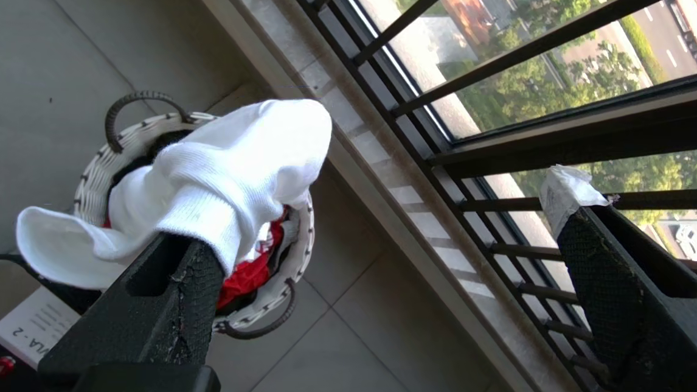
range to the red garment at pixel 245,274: 64.7 cm
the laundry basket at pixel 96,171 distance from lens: 56.6 cm
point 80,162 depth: 78.2 cm
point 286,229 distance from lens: 70.6 cm
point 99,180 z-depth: 57.4 cm
